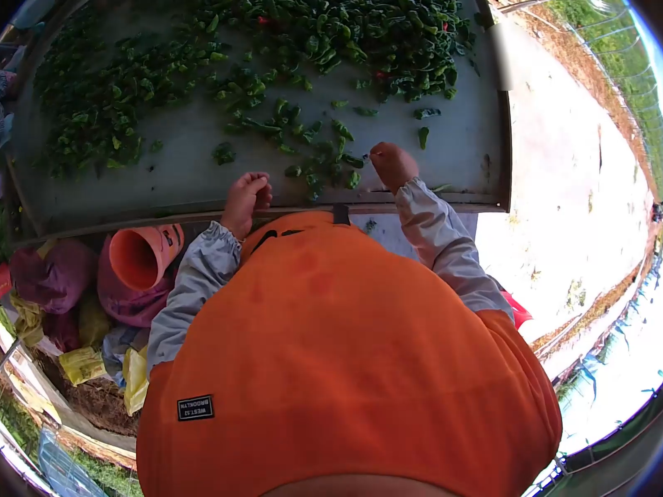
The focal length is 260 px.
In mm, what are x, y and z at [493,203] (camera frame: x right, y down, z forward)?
(486, -134, 644)

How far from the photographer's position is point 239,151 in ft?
1.65

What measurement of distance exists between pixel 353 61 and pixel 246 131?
291mm

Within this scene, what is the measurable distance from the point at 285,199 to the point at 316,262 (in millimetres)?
323

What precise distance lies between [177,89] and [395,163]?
51.8cm

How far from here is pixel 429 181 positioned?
23.30 inches

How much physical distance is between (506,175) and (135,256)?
1368mm

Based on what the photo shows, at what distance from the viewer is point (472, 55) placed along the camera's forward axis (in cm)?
48.5

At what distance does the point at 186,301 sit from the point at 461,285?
40.4 centimetres

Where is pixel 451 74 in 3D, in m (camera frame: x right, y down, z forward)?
(0.321, -0.459, 0.501)

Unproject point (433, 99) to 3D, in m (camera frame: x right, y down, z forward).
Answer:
(0.254, -0.367, 0.515)

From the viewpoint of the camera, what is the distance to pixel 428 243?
38.1 centimetres

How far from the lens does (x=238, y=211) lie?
0.42m

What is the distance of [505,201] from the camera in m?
0.65

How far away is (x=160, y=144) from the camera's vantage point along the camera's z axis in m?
0.46

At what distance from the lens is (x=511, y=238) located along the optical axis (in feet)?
6.08

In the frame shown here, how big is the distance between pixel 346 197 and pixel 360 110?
205mm

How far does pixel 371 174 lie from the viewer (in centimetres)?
57.1

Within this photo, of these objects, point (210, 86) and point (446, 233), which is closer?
point (446, 233)

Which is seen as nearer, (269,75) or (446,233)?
(446,233)
